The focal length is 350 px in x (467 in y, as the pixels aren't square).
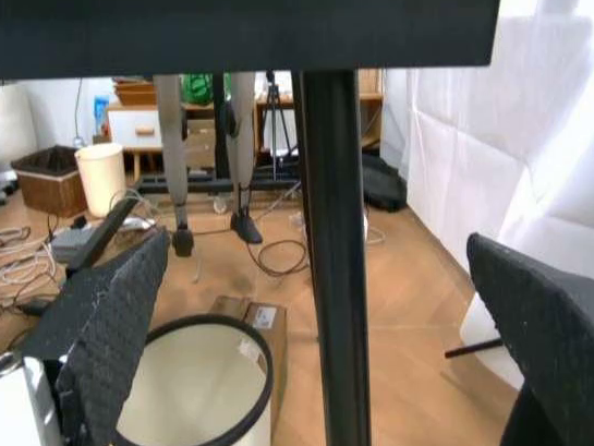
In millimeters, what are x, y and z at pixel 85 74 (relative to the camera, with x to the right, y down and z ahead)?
(-123, -65, 198)

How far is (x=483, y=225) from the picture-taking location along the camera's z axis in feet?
4.12

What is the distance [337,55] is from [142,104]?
2.33 metres

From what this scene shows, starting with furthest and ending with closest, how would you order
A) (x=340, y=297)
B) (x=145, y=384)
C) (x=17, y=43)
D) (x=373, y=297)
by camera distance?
(x=373, y=297)
(x=145, y=384)
(x=340, y=297)
(x=17, y=43)

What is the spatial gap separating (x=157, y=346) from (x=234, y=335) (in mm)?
121

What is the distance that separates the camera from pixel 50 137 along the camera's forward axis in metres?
2.58

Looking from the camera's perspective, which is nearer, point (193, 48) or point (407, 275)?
point (193, 48)

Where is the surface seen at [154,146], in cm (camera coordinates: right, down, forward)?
(-95.1, -38.3, 229.1)

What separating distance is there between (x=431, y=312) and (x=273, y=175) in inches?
45.04

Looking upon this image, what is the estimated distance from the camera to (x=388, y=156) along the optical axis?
87.35 inches

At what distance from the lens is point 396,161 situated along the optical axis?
2.12m

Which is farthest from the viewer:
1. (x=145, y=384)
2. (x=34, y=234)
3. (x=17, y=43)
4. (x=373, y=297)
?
(x=34, y=234)

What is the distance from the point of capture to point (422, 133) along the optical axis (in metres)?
1.70

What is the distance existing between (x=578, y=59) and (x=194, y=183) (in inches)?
66.05

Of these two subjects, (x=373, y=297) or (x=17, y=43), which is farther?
(x=373, y=297)

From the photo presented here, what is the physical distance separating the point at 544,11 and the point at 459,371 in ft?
2.57

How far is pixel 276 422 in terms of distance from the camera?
93.2 cm

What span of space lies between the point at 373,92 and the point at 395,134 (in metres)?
0.31

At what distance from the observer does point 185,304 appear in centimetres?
136.3

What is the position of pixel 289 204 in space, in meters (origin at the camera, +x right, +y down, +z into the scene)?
(-0.048, -0.086, 2.117)

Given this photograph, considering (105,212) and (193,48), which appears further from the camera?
(105,212)

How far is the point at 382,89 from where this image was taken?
88.41 inches

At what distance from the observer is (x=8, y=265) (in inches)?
61.02
